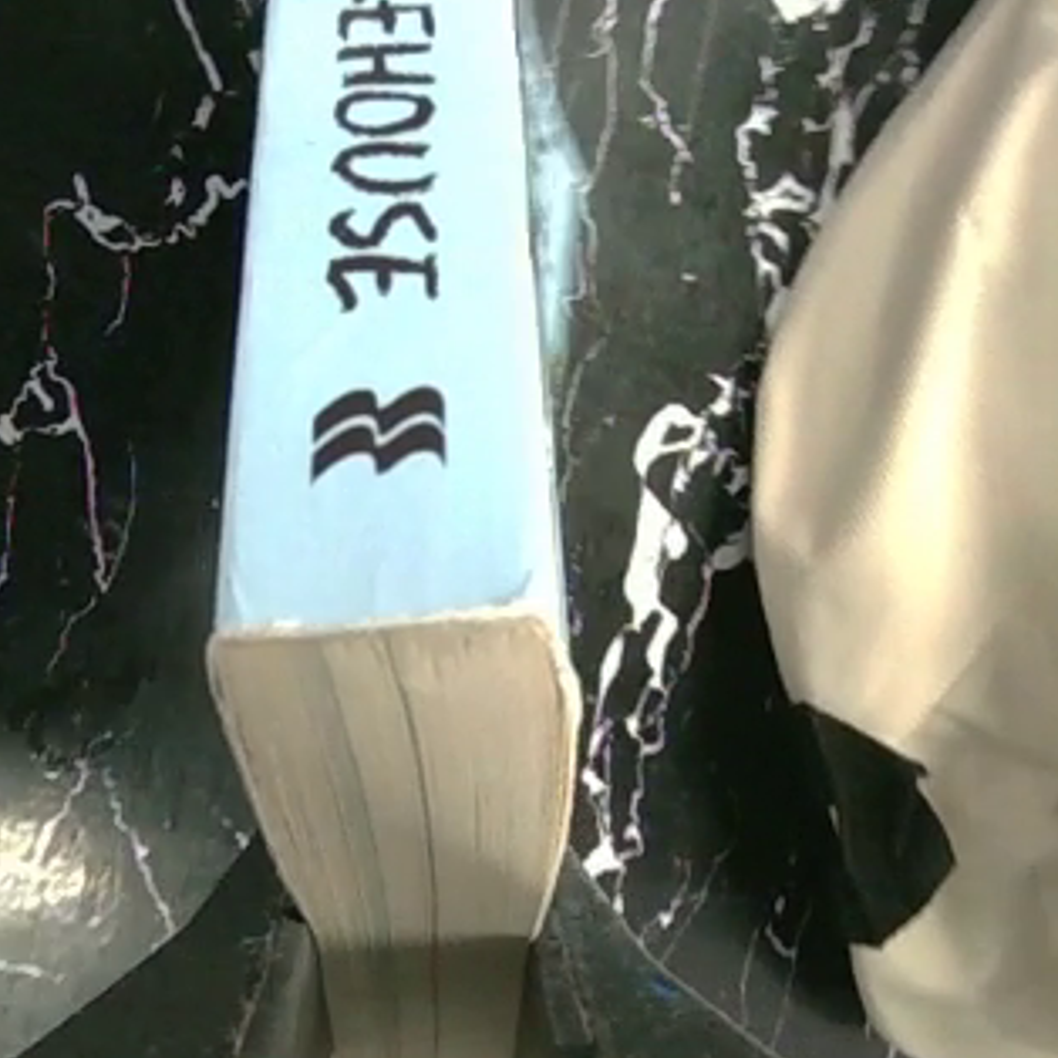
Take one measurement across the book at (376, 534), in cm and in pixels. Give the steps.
Physical size ≈ 2.1 cm
Endpoints: (224, 534), (557, 534)
Size in the image = 557 - 224 = 333 px
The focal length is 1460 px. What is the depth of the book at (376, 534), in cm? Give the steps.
Distance = focal length * physical size / size in the image = 1460 * 2.1 / 333 = 9.2 cm
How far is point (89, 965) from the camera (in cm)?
27.0
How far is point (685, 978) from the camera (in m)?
0.38
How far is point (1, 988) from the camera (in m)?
0.26
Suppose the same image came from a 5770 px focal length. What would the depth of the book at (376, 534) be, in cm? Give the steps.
Distance = focal length * physical size / size in the image = 5770 * 2.1 / 333 = 36.4 cm
